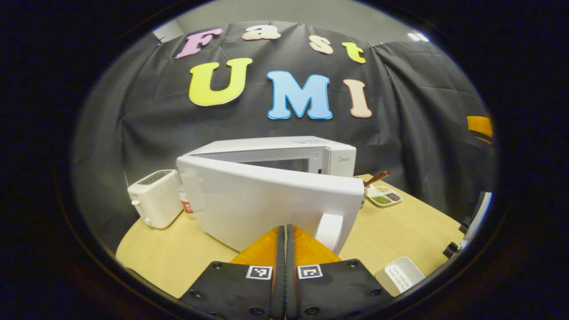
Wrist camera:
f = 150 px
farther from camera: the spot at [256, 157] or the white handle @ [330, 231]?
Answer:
The spot at [256, 157], I'd say.
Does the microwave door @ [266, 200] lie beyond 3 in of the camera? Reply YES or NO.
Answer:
YES
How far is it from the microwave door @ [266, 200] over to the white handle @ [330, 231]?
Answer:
approx 3.2 in
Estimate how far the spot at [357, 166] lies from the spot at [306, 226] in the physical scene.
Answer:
Somewhere around 29.5 in.
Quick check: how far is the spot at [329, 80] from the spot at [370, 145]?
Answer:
They're about 20.7 in apart.
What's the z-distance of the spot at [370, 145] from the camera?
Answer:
Roughly 30.6 in from the viewpoint.
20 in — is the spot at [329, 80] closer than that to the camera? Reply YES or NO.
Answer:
NO
